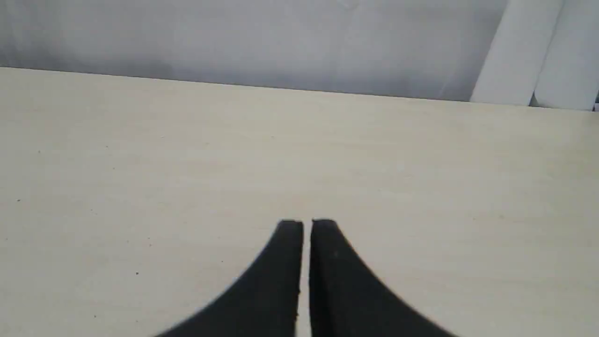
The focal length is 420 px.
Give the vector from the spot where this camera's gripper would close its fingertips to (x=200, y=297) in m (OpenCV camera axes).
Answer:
(-0.078, 0.080, 0.199)

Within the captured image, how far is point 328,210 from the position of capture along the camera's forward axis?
42.2 centimetres

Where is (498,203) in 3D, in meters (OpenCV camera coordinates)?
(0.214, 0.049, 0.455)

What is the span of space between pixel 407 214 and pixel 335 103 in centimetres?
27.2

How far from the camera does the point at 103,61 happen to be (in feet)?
2.329

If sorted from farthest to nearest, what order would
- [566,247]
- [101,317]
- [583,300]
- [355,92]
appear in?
[355,92] > [566,247] > [583,300] > [101,317]

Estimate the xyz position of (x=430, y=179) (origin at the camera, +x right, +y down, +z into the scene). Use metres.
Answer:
(0.152, 0.025, 0.487)

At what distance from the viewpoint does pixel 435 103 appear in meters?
0.683

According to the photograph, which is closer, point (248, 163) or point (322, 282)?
point (322, 282)

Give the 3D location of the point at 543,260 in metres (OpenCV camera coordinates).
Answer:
(0.223, 0.093, 0.386)

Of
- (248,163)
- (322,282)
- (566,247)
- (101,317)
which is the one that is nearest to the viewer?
(322,282)

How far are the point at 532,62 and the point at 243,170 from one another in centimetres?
49.3

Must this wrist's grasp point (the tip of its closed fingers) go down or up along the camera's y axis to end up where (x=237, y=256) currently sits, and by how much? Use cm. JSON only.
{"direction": "down", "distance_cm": 5.8}

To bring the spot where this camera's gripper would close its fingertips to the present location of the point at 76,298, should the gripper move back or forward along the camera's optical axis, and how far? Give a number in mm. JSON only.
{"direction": "forward", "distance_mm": 190}

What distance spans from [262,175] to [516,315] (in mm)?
273

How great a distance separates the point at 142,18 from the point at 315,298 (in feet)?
2.213

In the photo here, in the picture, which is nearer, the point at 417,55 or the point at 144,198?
the point at 144,198

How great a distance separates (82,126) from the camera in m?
0.531

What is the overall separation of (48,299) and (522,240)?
41.1cm

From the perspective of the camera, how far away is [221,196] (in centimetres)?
42.8

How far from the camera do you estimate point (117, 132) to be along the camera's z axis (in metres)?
0.524

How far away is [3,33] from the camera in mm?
684

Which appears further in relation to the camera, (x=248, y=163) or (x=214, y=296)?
(x=248, y=163)

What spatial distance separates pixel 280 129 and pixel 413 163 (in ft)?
0.584

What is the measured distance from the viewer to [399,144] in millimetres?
552

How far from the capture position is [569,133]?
623 mm

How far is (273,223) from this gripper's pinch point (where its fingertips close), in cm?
28.2
